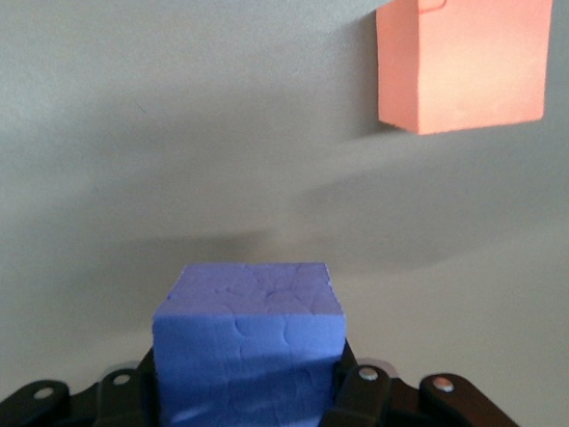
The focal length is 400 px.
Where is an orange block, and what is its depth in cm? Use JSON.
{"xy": [465, 52], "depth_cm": 17.3}
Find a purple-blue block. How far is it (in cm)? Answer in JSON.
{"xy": [247, 337], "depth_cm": 11.9}
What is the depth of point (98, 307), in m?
0.266
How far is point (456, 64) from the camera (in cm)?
17.4
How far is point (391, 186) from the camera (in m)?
0.251
